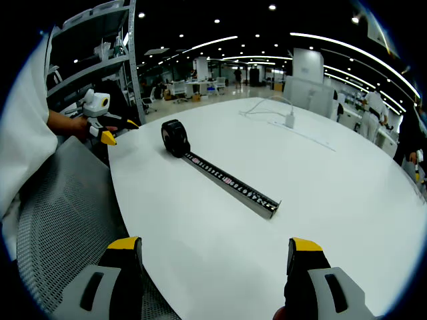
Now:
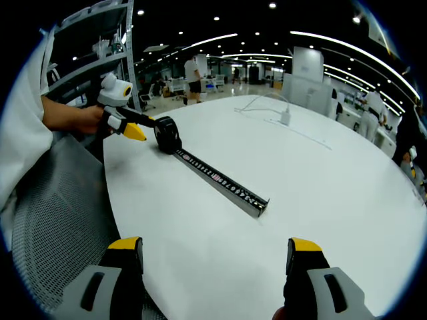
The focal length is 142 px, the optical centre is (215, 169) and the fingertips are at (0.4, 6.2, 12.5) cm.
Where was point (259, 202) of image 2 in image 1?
[271, 204]
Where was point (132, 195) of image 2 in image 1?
[139, 197]
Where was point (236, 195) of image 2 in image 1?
[248, 198]
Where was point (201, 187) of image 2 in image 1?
[210, 189]
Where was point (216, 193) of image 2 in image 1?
[227, 196]
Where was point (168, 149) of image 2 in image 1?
[177, 153]
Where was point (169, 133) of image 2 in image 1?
[178, 136]
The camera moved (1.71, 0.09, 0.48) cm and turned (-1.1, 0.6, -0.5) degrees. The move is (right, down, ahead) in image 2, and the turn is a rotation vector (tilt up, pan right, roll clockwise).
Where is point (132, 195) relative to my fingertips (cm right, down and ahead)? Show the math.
In image 1: (139, 197)
Lens distortion: too large to triangulate
Depth by eye ≈ 23.5 cm
Right of the camera ≈ -15.8 cm
Down from the camera ≈ 5.1 cm
From the fingertips = (right, down, depth) - fingertips = (-15.8, 5.1, 23.5) - (0.4, 6.2, 12.5) = (-16.2, -1.1, 11.0) cm
Would the fingertips close on that exact spot? no
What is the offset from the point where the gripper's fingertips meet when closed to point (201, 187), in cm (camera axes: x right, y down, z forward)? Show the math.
In image 1: (210, 189)
Lens distortion: small
Corrected for the turn = (210, 189) rotated by (1.1, -0.6, 0.5) degrees = (208, 186)
Disparity in x = 208 - 201 = 7 px, too small to triangulate
Depth by eye ≈ 24.6 cm
Right of the camera = (x - centre x) * depth / focal length = (201 - 215) * 24.6 / 142 = -2.4 cm
Down from the camera = (y - centre y) * depth / focal length = (187 - 169) * 24.6 / 142 = 3.1 cm
From the fingertips = (right, down, depth) - fingertips = (-2.4, 3.1, 24.6) - (0.4, 6.2, 12.5) = (-2.8, -3.1, 12.1) cm
Would the fingertips close on that exact spot? no
